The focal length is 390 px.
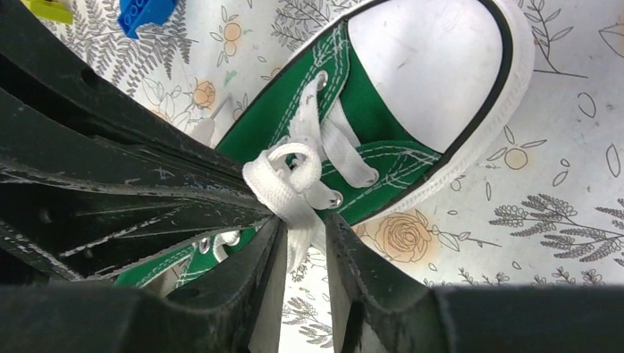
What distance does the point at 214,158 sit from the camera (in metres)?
0.143

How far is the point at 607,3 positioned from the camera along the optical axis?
152 mm

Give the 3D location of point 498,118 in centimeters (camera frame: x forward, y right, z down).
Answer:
(14.7, 7.1, -2.2)

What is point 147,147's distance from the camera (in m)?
0.126

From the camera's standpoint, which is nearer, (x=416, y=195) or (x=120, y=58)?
(x=416, y=195)

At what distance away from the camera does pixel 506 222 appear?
0.583 feet

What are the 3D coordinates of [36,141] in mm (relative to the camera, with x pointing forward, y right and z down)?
(96, -70, -9)

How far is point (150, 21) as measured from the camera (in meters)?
0.252

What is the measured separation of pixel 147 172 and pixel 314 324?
0.153m

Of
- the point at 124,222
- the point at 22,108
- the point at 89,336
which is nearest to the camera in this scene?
the point at 89,336

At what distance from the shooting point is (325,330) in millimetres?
229

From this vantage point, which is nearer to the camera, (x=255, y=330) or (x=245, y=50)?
(x=255, y=330)

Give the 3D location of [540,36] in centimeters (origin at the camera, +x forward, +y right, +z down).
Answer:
(16.3, 9.7, -6.0)

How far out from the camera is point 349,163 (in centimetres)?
14.9

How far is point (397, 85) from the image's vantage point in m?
0.150

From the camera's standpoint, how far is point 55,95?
0.105 m

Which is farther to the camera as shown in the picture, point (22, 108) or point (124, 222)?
point (124, 222)

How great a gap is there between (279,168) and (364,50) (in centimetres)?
6.2

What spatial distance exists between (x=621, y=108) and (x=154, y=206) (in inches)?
7.26

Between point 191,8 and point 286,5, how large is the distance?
2.86 inches

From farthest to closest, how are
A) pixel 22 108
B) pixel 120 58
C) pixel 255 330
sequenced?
pixel 120 58
pixel 22 108
pixel 255 330

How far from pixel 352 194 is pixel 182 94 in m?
0.156

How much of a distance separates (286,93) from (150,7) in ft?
0.410
